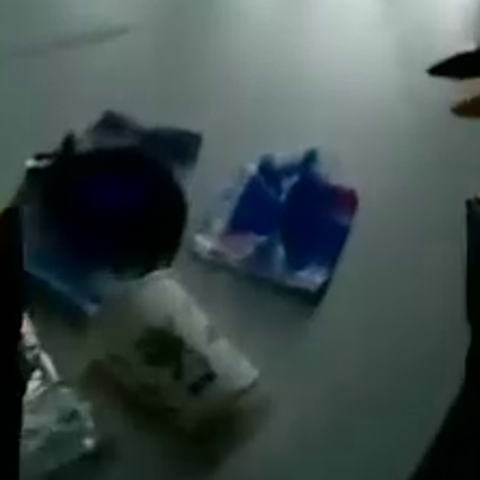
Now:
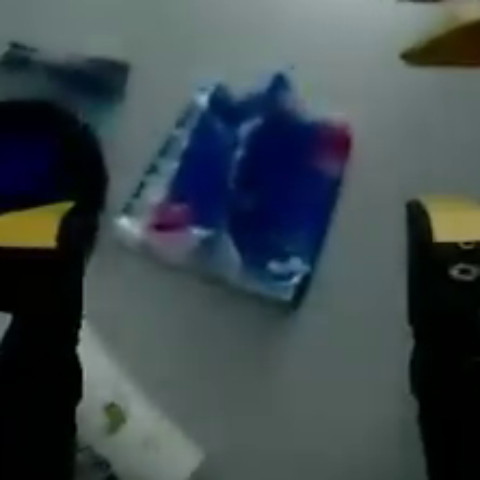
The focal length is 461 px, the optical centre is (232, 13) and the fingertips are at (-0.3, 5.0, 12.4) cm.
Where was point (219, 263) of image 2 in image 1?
[266, 266]
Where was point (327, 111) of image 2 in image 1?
[341, 181]
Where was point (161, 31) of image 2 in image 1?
[222, 115]
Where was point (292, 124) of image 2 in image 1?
[318, 185]
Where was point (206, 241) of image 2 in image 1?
[260, 247]
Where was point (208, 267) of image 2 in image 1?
[258, 269]
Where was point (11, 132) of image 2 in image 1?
[116, 171]
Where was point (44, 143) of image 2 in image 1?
[139, 181]
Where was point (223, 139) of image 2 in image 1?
[268, 192]
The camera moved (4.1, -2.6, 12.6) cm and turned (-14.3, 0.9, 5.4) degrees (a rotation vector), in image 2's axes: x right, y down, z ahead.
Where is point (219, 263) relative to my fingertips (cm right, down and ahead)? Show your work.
Same point in image 1: (266, 266)
Lens distortion: large, but it has little effect on this depth
Corrected for the turn = (266, 266) rotated by (14.3, -0.9, -5.4) degrees = (272, 128)
Disparity in y = 128 − 263 = -135 px
Pixels from centre = 128 − 13 = 115 px
Depth = (focal length × move down − pixels from centre × move ahead) ÷ disparity = (461 × (-2.6) − 115 × 12.6) ÷ (-135) = (-1198.6 − 1449) ÷ (-135) = -2647.6 ÷ (-135) = 19.6 cm
Right of the camera ≈ -0.6 cm
Down from the camera ≈ 11.9 cm
Offset = (right, down, depth) − fingertips = (-0.6, 11.9, 19.6) − (-0.3, 5.0, 12.4) = (-0.3, 6.9, 7.2) cm
Between the fingers? no
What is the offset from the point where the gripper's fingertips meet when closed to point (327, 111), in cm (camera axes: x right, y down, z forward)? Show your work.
Same point in image 1: (341, 181)
Lens distortion: too large to triangulate
Depth by eye ≈ 32.2 cm
Right of the camera ≈ 6.9 cm
Down from the camera ≈ 7.1 cm
Offset = (right, down, depth) − fingertips = (6.9, 7.1, 32.2) − (-0.3, 5.0, 12.4) = (7.2, 2.1, 19.8) cm
Between the fingers? no
